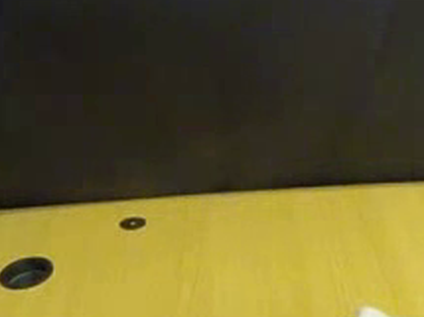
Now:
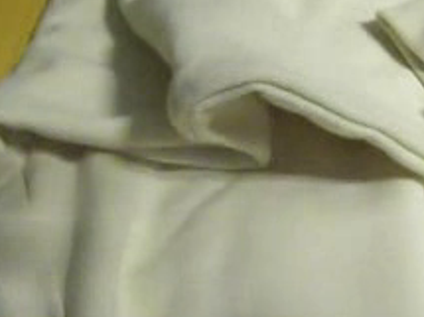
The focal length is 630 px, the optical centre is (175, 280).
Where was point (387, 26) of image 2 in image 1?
out of view
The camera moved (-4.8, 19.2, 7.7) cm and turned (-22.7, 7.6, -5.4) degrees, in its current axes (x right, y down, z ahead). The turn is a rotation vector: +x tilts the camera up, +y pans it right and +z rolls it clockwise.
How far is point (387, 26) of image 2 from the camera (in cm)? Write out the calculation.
Match in image 1: out of view, so can't triangulate
Depth: about 25.6 cm
